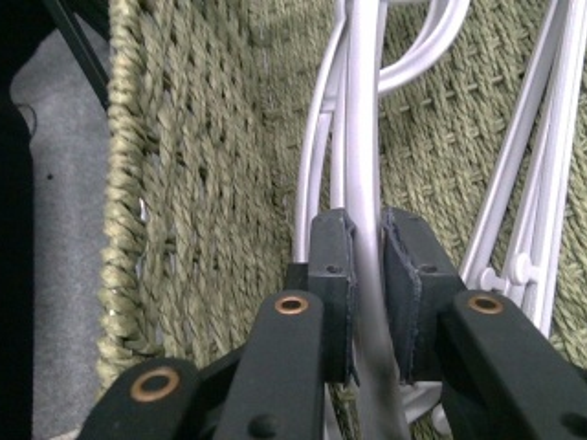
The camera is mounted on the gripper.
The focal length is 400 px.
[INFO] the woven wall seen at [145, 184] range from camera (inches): 4.3
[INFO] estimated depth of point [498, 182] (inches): 6.9
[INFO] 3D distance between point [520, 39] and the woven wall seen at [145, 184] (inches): 7.7
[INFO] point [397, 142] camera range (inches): 8.0
